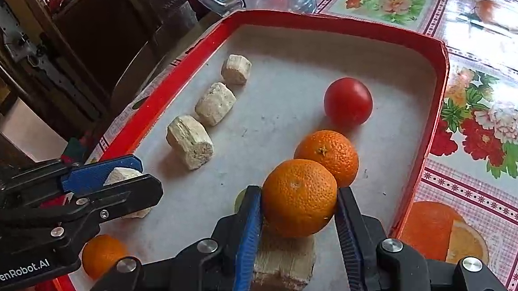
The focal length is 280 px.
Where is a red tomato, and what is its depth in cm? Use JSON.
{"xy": [348, 99], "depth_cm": 16.5}
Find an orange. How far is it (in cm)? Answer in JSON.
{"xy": [330, 149], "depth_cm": 14.0}
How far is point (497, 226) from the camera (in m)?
0.12
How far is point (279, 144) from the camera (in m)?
0.19
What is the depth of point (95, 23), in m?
0.83
